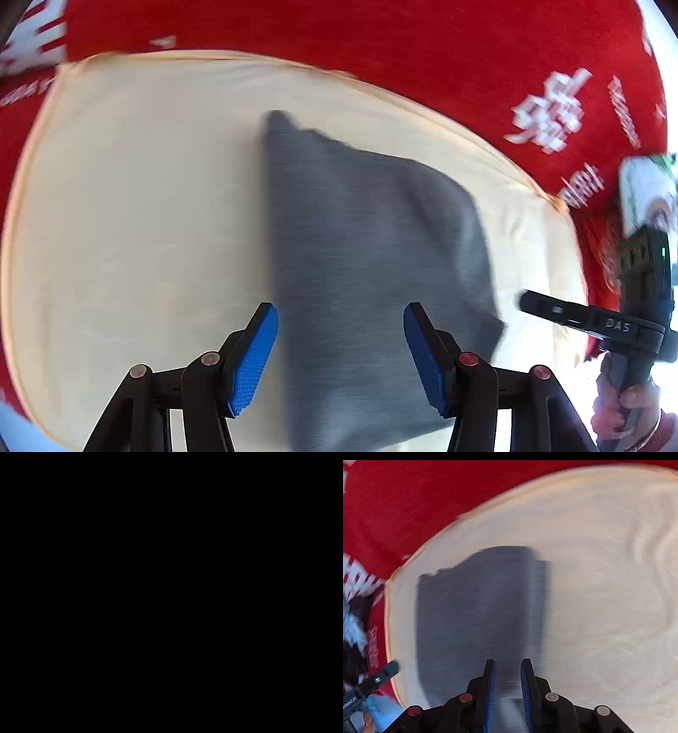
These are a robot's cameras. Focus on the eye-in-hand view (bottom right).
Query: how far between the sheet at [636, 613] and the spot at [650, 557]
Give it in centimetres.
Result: 7.6
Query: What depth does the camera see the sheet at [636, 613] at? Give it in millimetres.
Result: 157
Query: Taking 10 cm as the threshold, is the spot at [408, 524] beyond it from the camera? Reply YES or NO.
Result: YES
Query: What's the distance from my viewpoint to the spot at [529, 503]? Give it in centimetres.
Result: 26.9
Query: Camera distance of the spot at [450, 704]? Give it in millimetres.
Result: 66
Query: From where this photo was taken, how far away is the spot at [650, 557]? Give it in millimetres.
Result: 159
